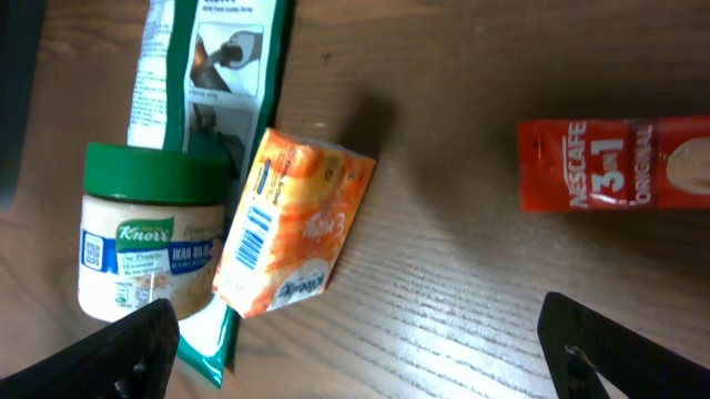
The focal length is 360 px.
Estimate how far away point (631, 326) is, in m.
0.121
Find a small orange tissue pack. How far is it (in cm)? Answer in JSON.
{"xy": [308, 176], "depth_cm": 13.4}
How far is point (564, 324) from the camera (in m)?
0.085
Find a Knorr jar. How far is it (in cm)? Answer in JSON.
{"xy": [156, 190], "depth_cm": 16.2}
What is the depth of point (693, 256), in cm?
11.3
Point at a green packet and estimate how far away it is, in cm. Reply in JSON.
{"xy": [211, 49], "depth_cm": 21.1}
